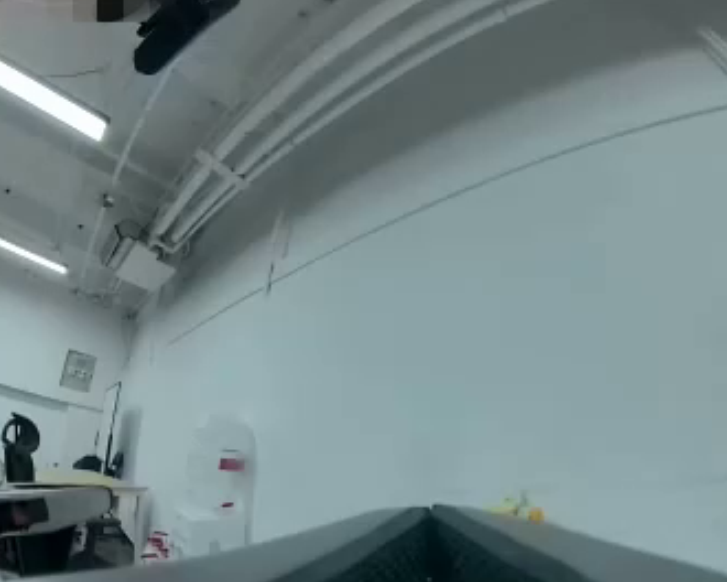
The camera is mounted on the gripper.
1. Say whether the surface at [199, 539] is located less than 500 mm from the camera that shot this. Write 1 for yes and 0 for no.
0
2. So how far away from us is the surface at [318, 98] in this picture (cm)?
Somewhere near 142.8 cm.
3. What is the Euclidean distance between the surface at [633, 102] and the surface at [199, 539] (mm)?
Estimated: 2187 mm.
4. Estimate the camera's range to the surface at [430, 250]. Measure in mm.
The surface at [430, 250] sits about 1121 mm away.
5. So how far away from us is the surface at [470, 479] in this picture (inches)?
Roughly 27.8 in.
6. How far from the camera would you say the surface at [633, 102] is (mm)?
About 808 mm.
